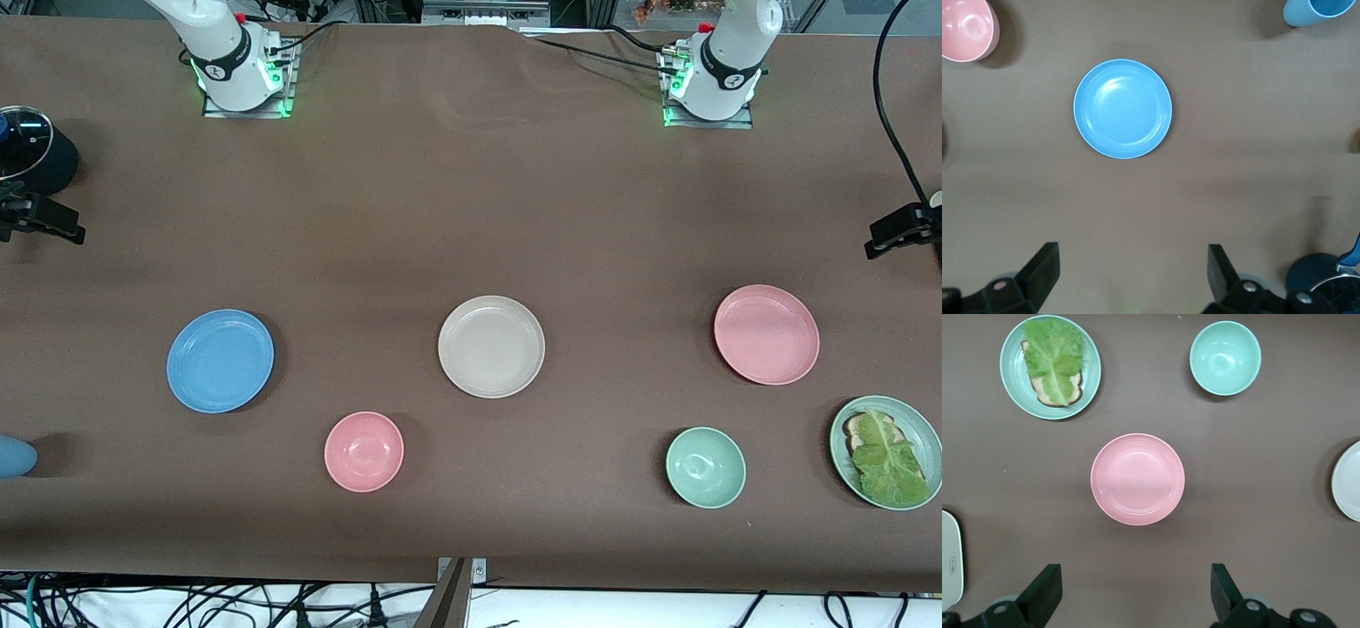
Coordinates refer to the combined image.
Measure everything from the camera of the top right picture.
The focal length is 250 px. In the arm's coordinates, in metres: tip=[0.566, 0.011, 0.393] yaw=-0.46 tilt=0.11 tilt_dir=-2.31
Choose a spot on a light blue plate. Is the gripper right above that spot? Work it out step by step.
Light blue plate: at (1122, 108)
Spot straight below the gripper: (1151, 148)
Gap right in the image ~ -0.057 m
Gap up in the image ~ 0.082 m
Image right, in the arm's axes = (cos(yaw), sin(yaw)) = (cos(-0.46), sin(-0.46)) = (0.896, -0.444)
Image up, in the arm's axes = (-sin(yaw), cos(yaw)) = (0.444, 0.896)
Move = gap right * image right + gap up * image up = -0.057 * (0.896, -0.444) + 0.082 * (0.444, 0.896) = (-0.015, 0.099) m
Target = tip + move = (0.566, 0.011) + (-0.015, 0.099) = (0.551, 0.110) m
Length of the move = sqrt((-0.015)**2 + 0.099**2) = 0.100 m
Lined up (within 0.02 m)? 0.100 >= 0.02, so no
